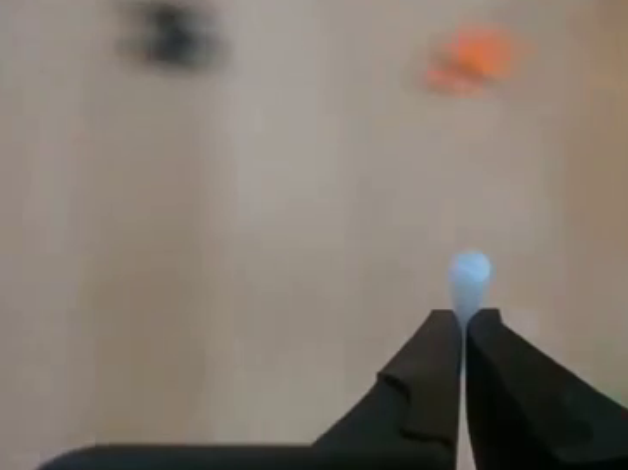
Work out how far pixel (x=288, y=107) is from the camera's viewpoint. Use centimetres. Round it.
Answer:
Estimated at 24 cm.
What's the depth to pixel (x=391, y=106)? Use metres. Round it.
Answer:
It's about 0.24 m away.
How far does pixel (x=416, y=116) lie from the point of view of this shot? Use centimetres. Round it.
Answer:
24 cm or so.
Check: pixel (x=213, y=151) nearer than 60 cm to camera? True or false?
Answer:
true
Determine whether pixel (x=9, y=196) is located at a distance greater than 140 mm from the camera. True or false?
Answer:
true
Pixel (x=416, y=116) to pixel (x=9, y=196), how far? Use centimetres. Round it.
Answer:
That's roughly 16 cm.
